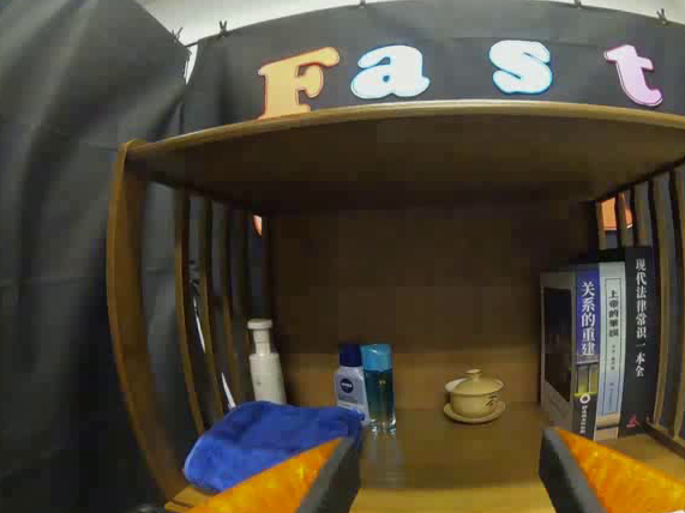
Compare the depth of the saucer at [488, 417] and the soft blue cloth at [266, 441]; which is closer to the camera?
soft blue cloth

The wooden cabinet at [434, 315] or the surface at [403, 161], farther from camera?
wooden cabinet at [434, 315]

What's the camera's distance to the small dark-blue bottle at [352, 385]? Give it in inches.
21.4

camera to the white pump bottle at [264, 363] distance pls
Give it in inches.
21.4

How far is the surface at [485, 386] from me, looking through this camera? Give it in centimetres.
49.1

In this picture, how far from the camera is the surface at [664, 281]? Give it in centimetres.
33.9

